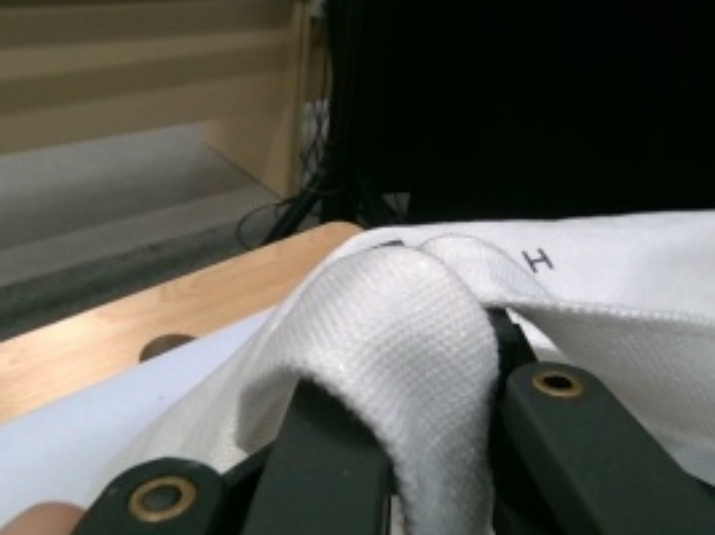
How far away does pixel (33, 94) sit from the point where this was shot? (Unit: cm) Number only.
132.4
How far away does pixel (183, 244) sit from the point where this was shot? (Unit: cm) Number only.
172.8
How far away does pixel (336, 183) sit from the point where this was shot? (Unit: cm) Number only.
159.6
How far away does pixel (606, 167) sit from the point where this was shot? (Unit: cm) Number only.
112.9
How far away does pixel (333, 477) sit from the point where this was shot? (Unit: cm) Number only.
6.0
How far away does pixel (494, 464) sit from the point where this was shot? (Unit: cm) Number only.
8.0
